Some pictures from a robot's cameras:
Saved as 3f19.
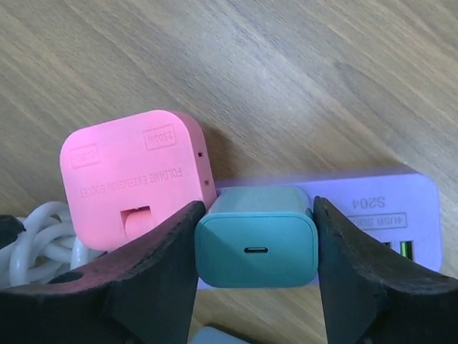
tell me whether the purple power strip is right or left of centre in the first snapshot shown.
right

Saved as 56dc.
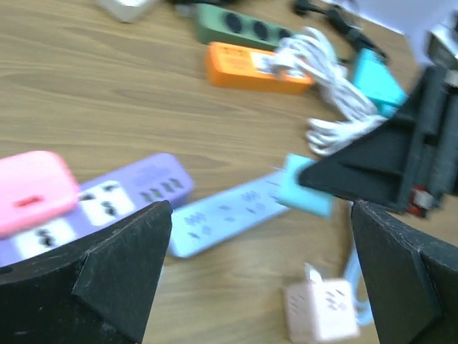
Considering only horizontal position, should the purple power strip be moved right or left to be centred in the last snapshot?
right

